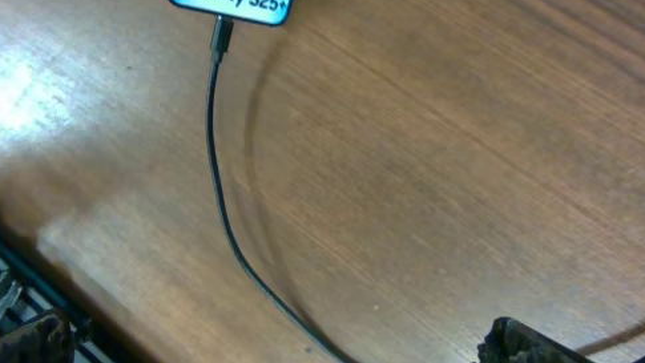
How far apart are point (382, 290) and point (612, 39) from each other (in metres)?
0.180

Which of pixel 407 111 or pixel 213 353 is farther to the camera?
pixel 213 353

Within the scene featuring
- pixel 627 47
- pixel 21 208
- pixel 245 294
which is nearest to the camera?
pixel 627 47

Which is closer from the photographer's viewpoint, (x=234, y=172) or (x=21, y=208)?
(x=234, y=172)

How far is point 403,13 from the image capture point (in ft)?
0.818

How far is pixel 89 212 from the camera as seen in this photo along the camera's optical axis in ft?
0.991

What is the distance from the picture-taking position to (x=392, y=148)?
0.256 m

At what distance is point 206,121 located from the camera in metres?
0.277

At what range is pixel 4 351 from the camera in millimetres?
67

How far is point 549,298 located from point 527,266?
0.020 m

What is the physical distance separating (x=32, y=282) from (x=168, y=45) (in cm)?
20.1

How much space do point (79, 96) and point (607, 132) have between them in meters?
0.330

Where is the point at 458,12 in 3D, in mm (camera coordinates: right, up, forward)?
(74, 93, 244)

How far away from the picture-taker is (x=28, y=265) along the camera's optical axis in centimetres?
31.0

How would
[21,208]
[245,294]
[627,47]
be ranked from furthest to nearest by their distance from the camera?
[21,208]
[245,294]
[627,47]

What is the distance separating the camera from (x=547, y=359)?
0.078 metres

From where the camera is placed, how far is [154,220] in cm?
29.2

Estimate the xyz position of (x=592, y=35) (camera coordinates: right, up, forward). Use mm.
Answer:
(138, 75, 232)

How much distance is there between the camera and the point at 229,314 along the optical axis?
28.6 cm

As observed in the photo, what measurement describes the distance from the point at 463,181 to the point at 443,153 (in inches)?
0.75

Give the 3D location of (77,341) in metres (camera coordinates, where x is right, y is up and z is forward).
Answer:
(-0.172, -0.113, 0.288)

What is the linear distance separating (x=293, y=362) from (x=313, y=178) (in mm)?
120

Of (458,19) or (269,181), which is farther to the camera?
(269,181)
